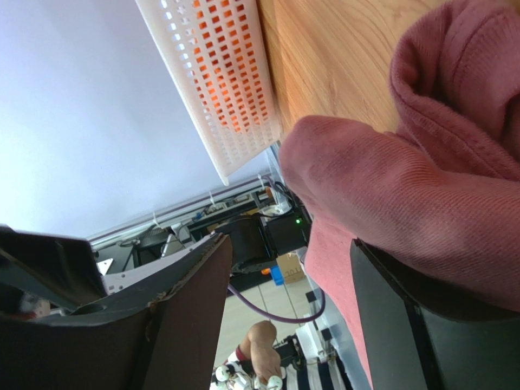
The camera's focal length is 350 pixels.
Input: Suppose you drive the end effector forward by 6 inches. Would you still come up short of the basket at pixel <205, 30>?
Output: Yes.
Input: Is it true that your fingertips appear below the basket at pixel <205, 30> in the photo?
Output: Yes.
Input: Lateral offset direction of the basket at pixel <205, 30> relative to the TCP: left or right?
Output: Left.
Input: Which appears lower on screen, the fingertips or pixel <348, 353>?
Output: Pixel <348, 353>.
